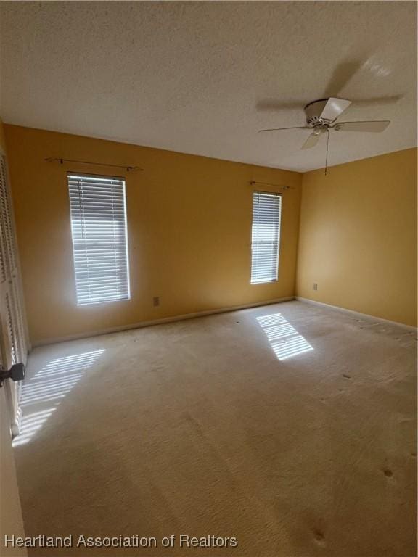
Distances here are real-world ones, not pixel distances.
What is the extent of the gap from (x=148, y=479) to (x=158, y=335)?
2.03 metres

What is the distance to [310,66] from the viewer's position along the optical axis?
1.72 m

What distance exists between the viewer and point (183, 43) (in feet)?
5.01

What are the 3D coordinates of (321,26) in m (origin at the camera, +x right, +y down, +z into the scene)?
(0.61, -1.36, 1.40)

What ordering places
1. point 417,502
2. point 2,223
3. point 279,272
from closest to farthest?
point 417,502
point 2,223
point 279,272

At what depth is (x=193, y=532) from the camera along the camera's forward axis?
3.83 feet

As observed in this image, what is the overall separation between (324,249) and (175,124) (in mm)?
3216

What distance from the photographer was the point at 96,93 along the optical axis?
2059 mm

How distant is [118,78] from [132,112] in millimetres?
549

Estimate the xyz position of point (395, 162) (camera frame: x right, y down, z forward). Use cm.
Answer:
(252, -157, 348)

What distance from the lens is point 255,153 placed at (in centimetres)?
361

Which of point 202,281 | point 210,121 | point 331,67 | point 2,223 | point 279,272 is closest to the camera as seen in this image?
point 331,67

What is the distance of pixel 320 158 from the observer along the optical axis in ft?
12.6

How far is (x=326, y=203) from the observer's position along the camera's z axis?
14.5ft

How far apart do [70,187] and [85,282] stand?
113 centimetres

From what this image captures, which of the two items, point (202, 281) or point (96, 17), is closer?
point (96, 17)

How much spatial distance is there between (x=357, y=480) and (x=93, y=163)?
12.1 ft

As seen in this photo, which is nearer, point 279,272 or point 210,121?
point 210,121

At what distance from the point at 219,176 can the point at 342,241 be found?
2.26 metres

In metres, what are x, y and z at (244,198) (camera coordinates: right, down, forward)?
(0.58, -1.31, 4.23)

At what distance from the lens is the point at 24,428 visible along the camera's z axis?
1.78 meters

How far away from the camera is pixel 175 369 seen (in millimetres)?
2543

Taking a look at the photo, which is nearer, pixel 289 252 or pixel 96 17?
pixel 96 17
